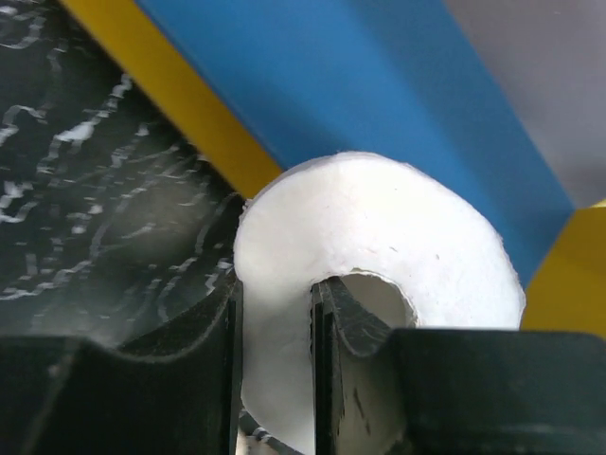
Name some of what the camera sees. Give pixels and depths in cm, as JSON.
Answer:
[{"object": "blue board", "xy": [379, 95], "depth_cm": 27.5}]

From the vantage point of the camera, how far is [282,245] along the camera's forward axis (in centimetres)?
11.7

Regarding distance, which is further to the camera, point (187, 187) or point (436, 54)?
point (187, 187)

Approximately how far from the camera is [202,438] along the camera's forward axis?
7.1 centimetres

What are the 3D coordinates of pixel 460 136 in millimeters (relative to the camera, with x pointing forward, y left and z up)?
(304, -129, 78)

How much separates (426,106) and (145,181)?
10.01 inches

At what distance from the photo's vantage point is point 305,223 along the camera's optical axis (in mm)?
115

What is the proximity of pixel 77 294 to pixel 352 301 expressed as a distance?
0.304m

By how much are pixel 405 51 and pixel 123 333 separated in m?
0.336

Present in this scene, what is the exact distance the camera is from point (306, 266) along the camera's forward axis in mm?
119

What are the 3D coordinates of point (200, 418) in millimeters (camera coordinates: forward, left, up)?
(65, 18, -33)

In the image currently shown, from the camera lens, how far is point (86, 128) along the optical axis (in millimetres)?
326

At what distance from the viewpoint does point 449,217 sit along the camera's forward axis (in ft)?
0.386

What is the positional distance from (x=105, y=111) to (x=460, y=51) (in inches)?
12.35

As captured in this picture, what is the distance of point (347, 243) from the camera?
116 mm

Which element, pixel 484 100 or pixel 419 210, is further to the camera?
pixel 484 100

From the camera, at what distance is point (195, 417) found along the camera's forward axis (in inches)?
2.50
